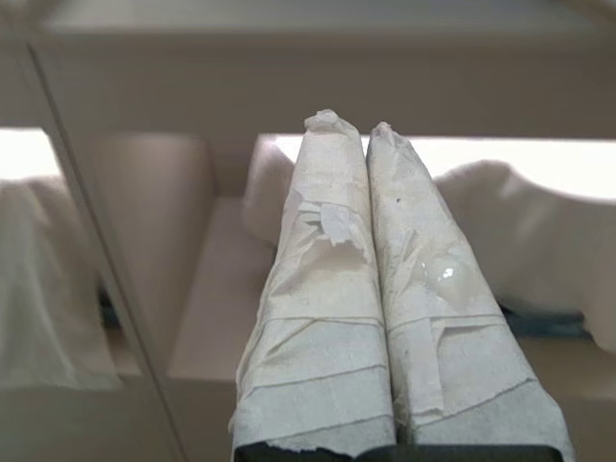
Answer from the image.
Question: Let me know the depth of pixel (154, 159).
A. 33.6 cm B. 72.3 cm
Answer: B

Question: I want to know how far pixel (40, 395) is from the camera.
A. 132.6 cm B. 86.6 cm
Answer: B

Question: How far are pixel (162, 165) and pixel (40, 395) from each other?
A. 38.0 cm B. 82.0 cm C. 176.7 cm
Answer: A

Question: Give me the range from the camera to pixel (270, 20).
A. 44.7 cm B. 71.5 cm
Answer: A

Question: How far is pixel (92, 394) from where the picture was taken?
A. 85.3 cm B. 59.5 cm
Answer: A

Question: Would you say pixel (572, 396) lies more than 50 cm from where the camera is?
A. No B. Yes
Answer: B

